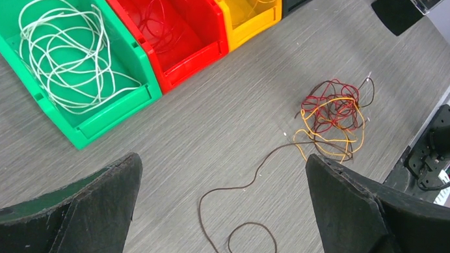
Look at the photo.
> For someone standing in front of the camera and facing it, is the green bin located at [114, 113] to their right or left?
right
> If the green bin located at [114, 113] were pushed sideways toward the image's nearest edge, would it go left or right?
left
